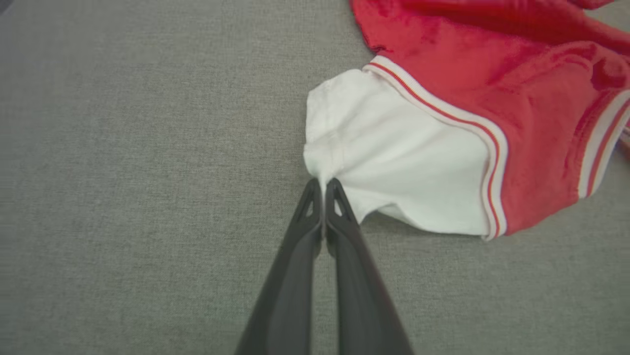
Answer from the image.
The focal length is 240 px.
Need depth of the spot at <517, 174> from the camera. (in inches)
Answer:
Depth: 6.1 inches.
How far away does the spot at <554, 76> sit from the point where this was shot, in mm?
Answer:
The depth is 164 millimeters.
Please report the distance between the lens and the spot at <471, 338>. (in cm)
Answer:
13.7 centimeters from the camera.
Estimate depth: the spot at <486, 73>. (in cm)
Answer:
Looks like 19.5 centimeters.
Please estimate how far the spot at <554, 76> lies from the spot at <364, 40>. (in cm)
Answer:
Close to 14.2 centimeters.
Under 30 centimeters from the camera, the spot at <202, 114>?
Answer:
Yep
